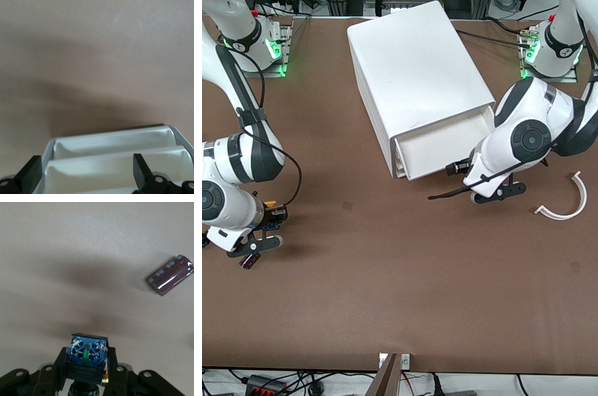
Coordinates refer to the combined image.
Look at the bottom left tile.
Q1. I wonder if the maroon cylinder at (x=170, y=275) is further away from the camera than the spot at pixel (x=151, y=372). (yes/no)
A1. yes

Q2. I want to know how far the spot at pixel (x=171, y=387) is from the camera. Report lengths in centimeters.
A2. ~9.6 cm

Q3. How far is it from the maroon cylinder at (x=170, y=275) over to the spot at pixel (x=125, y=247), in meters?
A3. ~0.068 m

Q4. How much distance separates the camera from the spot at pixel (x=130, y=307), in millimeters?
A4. ~232 mm

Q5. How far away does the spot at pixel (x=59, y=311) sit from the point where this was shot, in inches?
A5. ~9.3 in

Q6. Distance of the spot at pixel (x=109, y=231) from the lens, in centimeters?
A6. ~20.4 cm

